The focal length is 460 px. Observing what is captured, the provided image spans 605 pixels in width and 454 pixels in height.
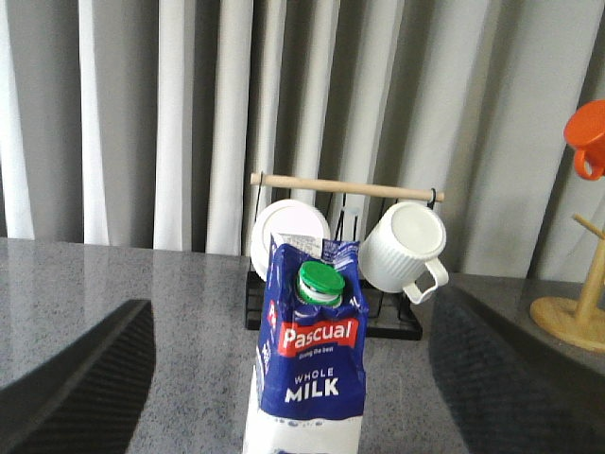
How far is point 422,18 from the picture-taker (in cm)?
68.5

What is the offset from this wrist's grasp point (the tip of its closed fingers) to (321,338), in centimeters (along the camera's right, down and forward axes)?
(1.2, 4.6, 16.9)

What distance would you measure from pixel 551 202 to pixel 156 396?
2.160ft

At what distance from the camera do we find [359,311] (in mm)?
283

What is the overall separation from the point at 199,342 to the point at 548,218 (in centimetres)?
59.2

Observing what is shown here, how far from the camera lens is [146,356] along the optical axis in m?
0.108

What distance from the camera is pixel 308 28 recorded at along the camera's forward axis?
0.660 metres

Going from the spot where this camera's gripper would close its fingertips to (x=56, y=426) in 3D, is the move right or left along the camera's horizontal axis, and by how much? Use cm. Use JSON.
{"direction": "left", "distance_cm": 3.7}

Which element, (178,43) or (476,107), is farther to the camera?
(476,107)

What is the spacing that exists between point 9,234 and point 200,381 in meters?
0.450

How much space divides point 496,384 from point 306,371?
0.211 metres

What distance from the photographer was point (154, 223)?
0.762 metres

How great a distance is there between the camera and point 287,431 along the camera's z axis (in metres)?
0.291

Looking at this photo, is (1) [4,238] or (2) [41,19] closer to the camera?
(2) [41,19]

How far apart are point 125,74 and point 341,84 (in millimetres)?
311

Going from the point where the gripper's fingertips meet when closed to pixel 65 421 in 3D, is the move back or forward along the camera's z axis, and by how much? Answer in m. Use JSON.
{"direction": "back", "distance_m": 0.043}

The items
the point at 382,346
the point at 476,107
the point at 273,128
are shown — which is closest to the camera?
the point at 382,346

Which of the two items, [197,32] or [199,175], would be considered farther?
[199,175]

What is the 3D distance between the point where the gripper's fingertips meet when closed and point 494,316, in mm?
46

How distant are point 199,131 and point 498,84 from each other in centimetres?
46.6

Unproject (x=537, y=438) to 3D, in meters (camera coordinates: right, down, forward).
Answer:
(0.036, 0.035, 0.072)

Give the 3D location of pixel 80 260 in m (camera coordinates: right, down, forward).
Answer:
(-0.316, 0.075, 0.669)

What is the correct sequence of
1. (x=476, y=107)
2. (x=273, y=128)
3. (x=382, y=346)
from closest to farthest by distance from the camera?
1. (x=382, y=346)
2. (x=273, y=128)
3. (x=476, y=107)

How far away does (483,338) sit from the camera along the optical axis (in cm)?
9.0

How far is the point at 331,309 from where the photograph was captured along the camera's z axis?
0.280m

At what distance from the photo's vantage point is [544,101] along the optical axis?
71.0 centimetres

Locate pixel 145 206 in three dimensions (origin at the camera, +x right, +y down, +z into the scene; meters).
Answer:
(-0.251, -0.002, 0.745)
